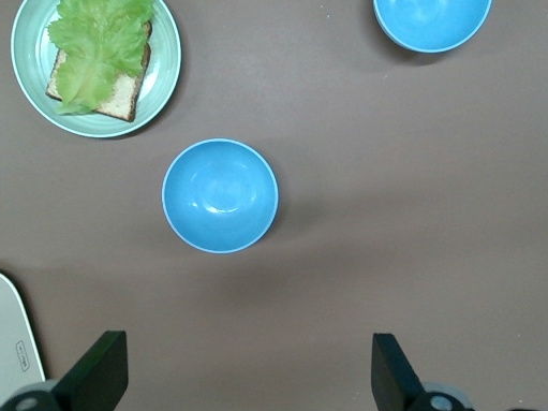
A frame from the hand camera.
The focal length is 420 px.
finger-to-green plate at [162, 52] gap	42.6cm
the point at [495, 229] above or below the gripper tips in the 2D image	above
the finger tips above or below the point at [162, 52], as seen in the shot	below
